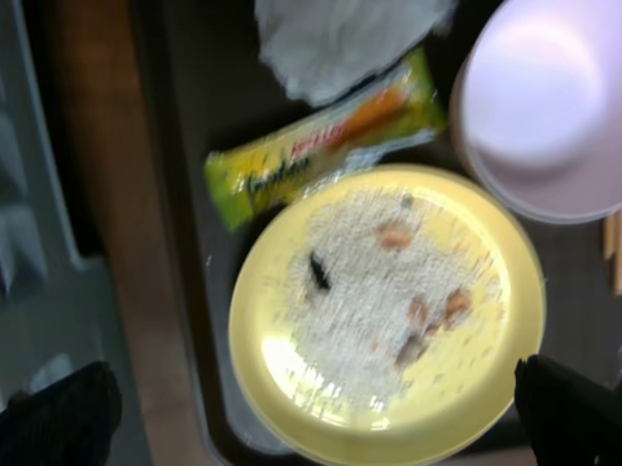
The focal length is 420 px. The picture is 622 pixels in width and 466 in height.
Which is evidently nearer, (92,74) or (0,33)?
(0,33)

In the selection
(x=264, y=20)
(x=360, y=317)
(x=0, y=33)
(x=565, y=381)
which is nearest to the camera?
(x=565, y=381)

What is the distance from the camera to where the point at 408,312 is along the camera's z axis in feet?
0.850

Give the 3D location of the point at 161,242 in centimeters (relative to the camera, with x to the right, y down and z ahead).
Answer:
(-8.8, 0.6, 24.6)

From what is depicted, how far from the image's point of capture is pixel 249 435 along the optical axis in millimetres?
272

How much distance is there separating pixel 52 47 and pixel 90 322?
15.0 centimetres

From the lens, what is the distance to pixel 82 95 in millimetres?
230

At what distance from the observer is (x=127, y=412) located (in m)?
0.250

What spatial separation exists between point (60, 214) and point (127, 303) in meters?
0.068

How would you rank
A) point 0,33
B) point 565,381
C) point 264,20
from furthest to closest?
point 264,20, point 0,33, point 565,381

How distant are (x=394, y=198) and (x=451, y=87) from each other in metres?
0.071

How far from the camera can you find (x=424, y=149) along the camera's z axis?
0.247 metres

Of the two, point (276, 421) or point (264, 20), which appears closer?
point (264, 20)

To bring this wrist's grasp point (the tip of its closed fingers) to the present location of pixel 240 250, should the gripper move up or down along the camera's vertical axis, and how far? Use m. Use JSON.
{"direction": "up", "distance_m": 0.024}

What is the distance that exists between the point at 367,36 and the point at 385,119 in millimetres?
44

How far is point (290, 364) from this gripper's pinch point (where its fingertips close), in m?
0.172

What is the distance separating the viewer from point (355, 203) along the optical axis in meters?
0.245

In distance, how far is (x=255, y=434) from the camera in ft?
0.893

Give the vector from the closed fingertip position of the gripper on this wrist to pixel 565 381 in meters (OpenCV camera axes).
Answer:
(0.048, -0.006, -0.018)

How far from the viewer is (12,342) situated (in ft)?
0.544

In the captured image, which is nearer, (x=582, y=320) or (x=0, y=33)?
(x=0, y=33)

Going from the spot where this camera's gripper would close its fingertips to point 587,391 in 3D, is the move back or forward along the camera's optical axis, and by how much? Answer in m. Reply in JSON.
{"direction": "back", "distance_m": 0.023}

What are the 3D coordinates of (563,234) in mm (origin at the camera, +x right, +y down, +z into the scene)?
(159, 1, 263)

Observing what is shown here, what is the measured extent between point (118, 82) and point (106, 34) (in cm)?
2.5

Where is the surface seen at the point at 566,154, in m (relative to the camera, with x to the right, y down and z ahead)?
(0.153, -0.047, 0.250)

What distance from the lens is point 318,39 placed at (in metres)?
0.224

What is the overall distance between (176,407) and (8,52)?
21.3 centimetres
